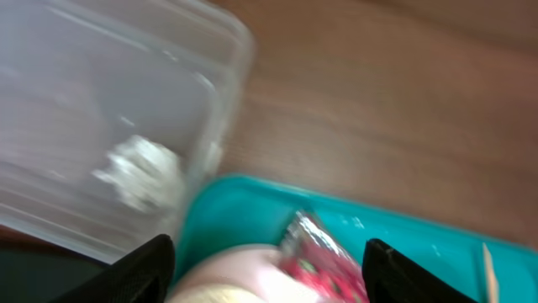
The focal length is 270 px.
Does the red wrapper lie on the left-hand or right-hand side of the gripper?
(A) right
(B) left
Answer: (A)
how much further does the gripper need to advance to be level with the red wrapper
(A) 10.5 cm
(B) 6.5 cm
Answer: (A)
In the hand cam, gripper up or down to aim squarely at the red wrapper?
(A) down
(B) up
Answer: (A)
